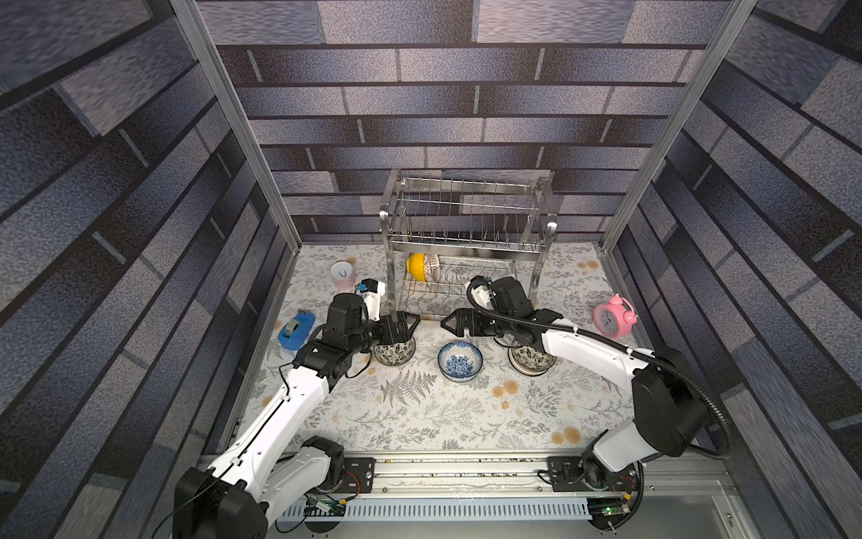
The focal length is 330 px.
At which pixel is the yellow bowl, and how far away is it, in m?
(415, 263), 1.028 m
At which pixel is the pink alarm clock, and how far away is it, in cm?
(615, 318), 91.8 cm
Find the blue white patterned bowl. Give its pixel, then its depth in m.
(459, 362), 0.905 m
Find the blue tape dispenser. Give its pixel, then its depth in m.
(298, 329), 0.960 m
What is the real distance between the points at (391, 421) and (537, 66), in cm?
97.7
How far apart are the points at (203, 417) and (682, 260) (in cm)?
129.8
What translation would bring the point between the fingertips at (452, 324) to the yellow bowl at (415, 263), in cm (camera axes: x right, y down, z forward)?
-10.6, -16.4, 17.7
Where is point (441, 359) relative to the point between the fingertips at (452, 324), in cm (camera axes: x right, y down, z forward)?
-2.9, 9.9, 3.3
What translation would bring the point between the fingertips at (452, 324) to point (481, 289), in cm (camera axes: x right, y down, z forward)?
6.9, -9.3, -5.6
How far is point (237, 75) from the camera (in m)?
0.821
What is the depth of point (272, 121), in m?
0.918
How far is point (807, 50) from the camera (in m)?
0.585
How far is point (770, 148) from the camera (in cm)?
65.4
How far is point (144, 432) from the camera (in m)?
0.623
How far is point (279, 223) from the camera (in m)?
1.162
